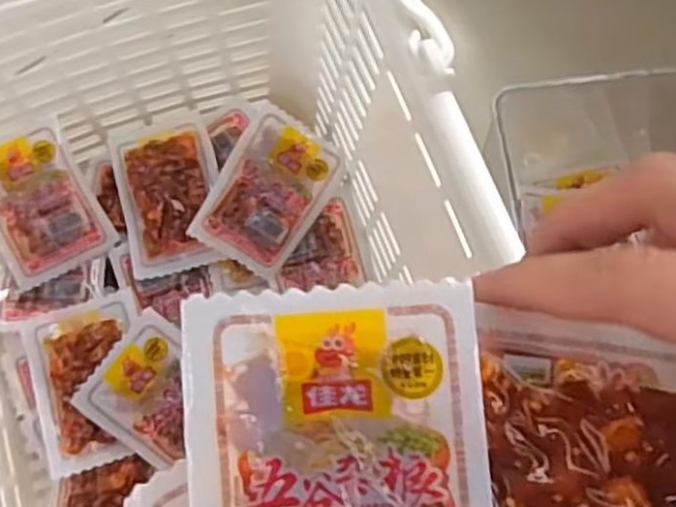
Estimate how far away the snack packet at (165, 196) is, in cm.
47.3
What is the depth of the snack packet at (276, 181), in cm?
47.2
